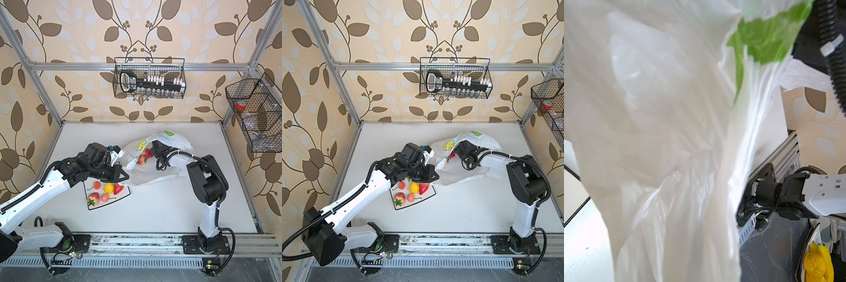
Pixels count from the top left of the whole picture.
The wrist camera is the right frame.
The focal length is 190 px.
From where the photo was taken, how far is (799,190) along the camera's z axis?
1.274 ft

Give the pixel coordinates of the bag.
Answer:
[658,125]

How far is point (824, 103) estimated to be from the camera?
0.616 m

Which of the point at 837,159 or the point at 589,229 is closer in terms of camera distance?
the point at 589,229

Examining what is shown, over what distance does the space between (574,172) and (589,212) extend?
5.2 cm

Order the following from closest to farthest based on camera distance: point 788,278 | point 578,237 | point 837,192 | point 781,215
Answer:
point 578,237 < point 837,192 < point 781,215 < point 788,278

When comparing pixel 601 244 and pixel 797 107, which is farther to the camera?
pixel 797 107

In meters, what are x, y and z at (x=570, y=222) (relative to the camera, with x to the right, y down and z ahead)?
(-0.165, 0.093, 0.216)

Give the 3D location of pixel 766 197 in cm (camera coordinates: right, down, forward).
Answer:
(14.7, 12.8, 45.3)

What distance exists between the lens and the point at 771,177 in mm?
548

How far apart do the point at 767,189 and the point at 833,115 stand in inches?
13.64

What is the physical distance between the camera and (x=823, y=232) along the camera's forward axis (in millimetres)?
757

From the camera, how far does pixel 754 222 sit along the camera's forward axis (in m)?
0.498

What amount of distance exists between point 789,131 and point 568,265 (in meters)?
0.702

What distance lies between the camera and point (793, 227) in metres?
0.664

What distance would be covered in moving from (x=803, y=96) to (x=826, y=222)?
0.482 m

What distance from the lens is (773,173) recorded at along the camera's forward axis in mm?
559

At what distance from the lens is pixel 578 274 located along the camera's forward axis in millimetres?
222
